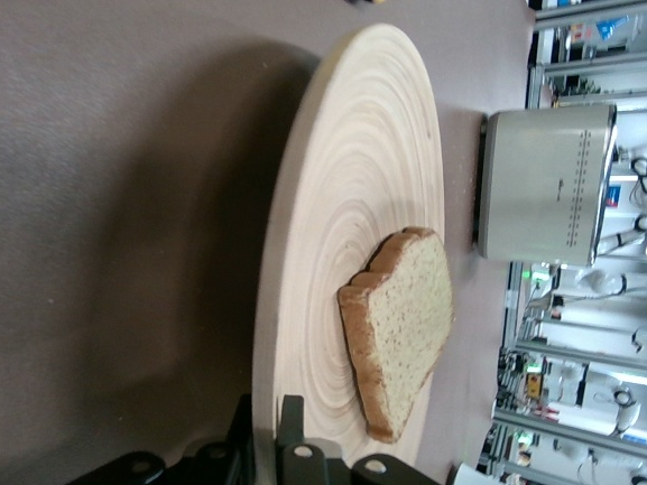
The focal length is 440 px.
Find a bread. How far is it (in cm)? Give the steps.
Position in the image: (407, 315)
Endpoints: (384, 240), (414, 404)
Span in the image = sqrt((414 - 384)^2 + (404 - 240)^2) = 167 px
True span: about 12.0 cm
Distance = focal length * true span / span in the image = 440 * 12.0 / 167 = 31.6 cm
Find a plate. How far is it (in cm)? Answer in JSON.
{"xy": [368, 168], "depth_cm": 26.0}
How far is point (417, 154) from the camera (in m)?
0.308
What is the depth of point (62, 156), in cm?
12.8
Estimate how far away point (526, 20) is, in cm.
107.5
